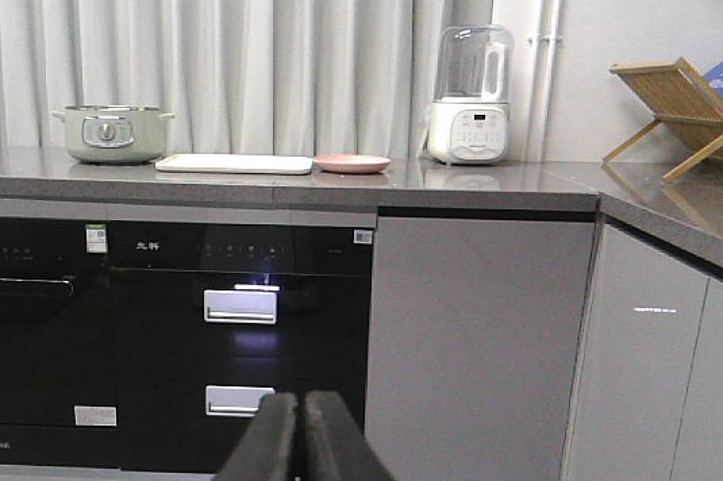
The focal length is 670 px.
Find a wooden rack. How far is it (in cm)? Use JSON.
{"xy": [673, 89], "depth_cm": 164.8}
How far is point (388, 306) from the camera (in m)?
1.51
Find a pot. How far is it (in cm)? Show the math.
Position in the image: (115, 134)
Opposite edges: (65, 135), (164, 135)
Size in the image = 164 − 65 = 99 px
Physical size ≈ 23.9 cm
Distance from the camera = focal length × physical size / size in the image = 670 × 23.9 / 99 = 161.7 cm
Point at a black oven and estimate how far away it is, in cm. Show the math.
Position in the image: (235, 312)
Opposite edges: (117, 346), (366, 351)
Size in the image = √((366 − 117)² + (351 − 346)²) = 249 px
Physical size ≈ 58.3 cm
Distance from the camera = focal length × physical size / size in the image = 670 × 58.3 / 249 = 156.9 cm
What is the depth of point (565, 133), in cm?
199.3
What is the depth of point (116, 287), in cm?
153.0
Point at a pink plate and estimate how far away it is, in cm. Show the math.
Position in the image: (346, 164)
Opposite edges: (315, 164), (388, 164)
Size in the image = 388 − 315 = 73 px
Physical size ≈ 17.9 cm
Distance from the camera = focal length × physical size / size in the image = 670 × 17.9 / 73 = 164.3 cm
